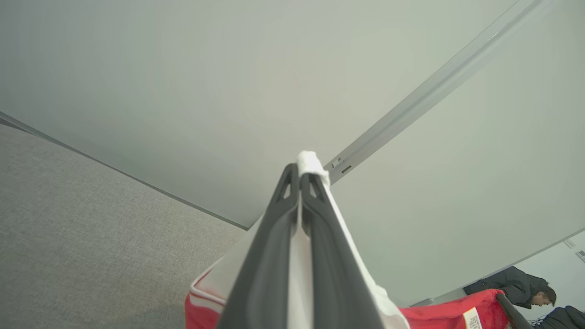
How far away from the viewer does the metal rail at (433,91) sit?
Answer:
Approx. 54.4 cm.
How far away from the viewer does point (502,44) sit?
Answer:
Approx. 47.8 cm.
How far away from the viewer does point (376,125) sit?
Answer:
Approx. 59.9 cm.
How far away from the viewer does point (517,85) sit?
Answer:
Approx. 53.6 cm.
